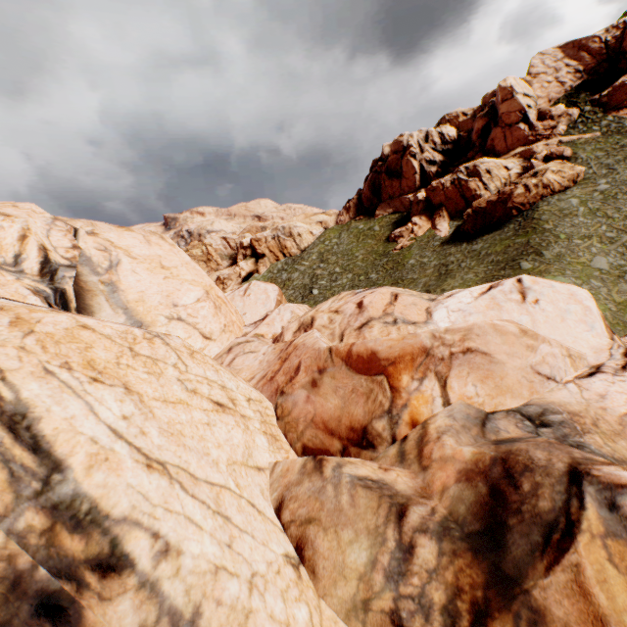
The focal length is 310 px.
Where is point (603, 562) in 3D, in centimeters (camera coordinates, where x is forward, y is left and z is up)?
(386, -358, -307)

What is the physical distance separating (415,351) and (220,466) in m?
4.99

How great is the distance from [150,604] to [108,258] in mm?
14062

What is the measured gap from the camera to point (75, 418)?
4441 millimetres

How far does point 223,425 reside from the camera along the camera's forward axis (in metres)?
7.28

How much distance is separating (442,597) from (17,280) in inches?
474

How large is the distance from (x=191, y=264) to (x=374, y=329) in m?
12.1

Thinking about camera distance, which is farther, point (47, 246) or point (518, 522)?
point (47, 246)

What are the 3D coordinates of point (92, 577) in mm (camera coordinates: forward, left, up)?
(3119, 2198, -2627)

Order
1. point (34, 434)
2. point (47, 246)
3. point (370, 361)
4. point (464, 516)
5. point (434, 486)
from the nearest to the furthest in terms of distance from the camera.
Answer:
point (34, 434)
point (464, 516)
point (434, 486)
point (370, 361)
point (47, 246)

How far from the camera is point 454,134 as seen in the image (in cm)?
5066

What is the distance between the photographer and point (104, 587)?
314 cm

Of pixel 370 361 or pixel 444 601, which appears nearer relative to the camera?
pixel 444 601

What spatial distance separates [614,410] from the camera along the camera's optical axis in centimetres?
725

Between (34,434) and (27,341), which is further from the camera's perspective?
(27,341)

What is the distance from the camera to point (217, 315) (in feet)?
54.6

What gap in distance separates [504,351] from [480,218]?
31228 mm

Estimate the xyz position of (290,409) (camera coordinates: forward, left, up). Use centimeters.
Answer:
(917, 67, -279)

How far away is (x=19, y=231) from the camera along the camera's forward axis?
9.59 m

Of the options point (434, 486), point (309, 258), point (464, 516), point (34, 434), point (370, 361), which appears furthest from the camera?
point (309, 258)

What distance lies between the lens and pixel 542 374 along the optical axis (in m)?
8.20

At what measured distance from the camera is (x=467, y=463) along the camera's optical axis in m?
5.64

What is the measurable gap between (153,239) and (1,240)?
8981mm
